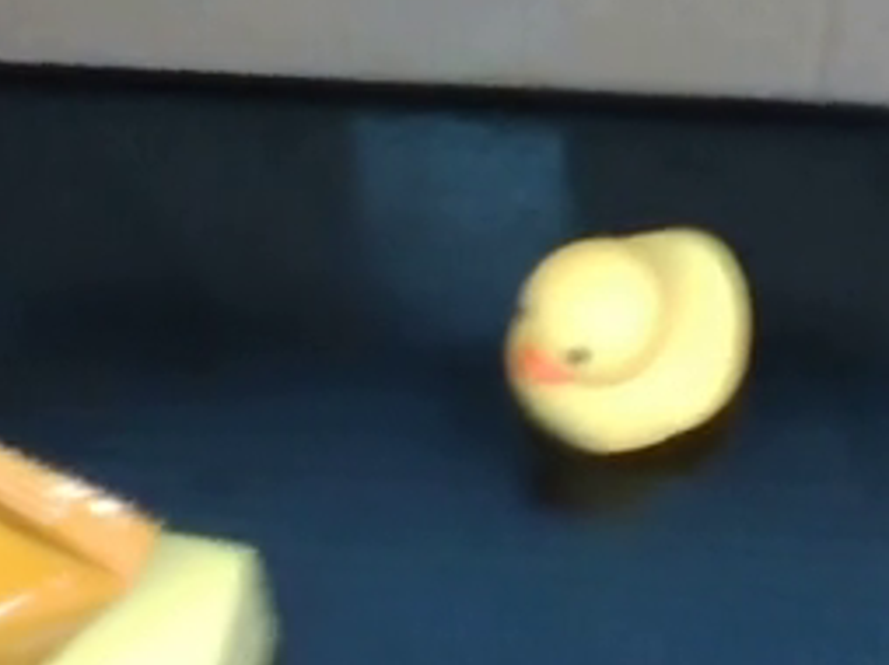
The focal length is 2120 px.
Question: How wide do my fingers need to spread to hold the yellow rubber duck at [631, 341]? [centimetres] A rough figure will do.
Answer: 5 centimetres

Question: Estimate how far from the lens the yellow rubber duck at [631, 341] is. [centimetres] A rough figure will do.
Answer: 42 centimetres

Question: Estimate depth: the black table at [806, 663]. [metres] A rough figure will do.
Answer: 0.41 metres

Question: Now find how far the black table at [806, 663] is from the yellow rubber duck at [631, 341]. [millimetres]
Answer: 70 millimetres

